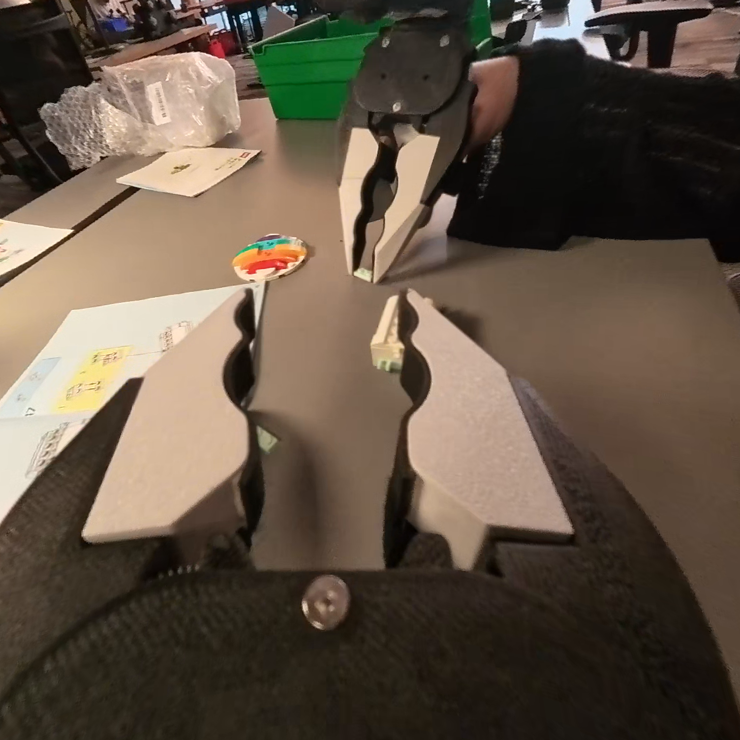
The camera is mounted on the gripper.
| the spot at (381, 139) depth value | 269 mm |
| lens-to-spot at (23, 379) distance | 258 mm |
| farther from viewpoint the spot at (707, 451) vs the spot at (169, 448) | the spot at (707, 451) |
